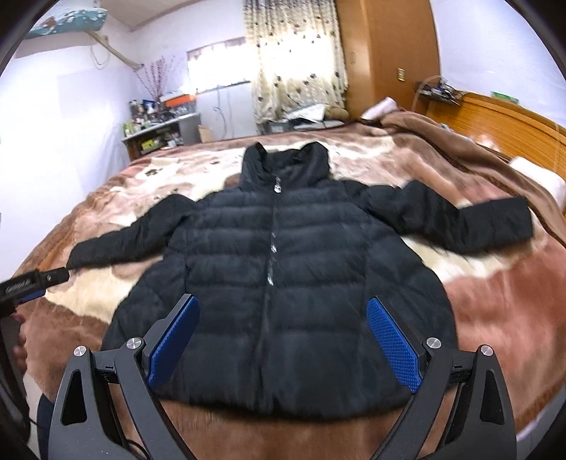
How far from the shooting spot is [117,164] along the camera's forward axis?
5.129ft

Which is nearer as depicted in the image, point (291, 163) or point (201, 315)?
point (201, 315)

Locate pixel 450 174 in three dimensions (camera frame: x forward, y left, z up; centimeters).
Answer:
(48.2, -49.7, 18.6)

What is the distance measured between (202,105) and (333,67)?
1.330m

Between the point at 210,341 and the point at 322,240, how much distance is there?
0.248 m

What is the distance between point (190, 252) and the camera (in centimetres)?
39.1

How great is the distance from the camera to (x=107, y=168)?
4.664ft

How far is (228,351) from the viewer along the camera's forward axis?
22.3 centimetres

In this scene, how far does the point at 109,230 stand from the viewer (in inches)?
20.79

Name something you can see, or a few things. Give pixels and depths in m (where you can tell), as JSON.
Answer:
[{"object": "brown-and-cream plush blanket", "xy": [495, 318]}, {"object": "stand collar", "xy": [254, 171], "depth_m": 0.611}]

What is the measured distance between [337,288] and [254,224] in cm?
22.8

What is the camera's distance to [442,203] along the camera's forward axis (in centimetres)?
38.4

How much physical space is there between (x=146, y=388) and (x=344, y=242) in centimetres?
35.9

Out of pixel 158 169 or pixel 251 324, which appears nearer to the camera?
pixel 251 324

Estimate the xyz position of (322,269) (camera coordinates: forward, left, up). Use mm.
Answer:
(324, -62, -48)

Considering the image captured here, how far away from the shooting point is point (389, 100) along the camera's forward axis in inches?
39.42

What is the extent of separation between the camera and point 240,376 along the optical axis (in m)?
0.186

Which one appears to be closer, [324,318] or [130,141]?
[324,318]
